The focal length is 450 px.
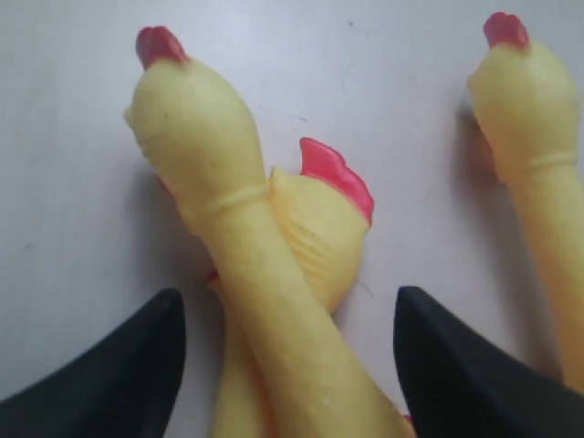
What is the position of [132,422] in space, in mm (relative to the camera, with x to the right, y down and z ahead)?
(-29, 41, 83)

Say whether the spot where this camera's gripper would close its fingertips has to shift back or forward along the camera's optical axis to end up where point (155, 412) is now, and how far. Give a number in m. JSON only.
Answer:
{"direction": "back", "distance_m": 0.024}

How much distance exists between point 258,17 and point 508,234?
0.158 meters

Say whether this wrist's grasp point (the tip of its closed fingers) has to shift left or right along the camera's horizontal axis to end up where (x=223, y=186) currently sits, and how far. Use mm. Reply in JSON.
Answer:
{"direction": "left", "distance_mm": 19}

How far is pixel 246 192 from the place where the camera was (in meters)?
0.132

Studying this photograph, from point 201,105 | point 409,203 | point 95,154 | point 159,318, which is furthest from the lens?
point 409,203

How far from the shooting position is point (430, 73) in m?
0.232

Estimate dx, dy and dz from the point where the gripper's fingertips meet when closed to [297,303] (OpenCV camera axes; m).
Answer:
(0.002, -0.002, 0.008)

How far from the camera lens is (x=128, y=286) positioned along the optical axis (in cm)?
17.1

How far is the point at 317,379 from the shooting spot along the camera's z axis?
0.396 feet

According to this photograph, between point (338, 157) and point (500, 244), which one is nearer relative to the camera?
point (338, 157)

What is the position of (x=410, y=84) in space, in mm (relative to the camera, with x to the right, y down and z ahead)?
(60, -58, 227)

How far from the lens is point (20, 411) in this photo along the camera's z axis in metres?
0.065

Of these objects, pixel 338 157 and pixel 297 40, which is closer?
pixel 338 157

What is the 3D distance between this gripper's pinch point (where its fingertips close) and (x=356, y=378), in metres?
0.025

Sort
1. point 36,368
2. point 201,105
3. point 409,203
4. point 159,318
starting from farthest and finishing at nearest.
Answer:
point 409,203, point 36,368, point 201,105, point 159,318

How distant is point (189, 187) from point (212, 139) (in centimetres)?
1.7

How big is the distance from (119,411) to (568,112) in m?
0.179

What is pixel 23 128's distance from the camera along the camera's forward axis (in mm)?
181

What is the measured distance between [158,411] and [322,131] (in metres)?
0.142

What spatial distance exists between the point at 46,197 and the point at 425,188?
16.1 centimetres

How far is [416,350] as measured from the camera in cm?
10.3

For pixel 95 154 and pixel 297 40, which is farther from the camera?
pixel 297 40

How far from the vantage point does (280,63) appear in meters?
0.215

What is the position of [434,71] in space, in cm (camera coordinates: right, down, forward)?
(7.4, -6.6, 23.3)

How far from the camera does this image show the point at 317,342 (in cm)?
12.4
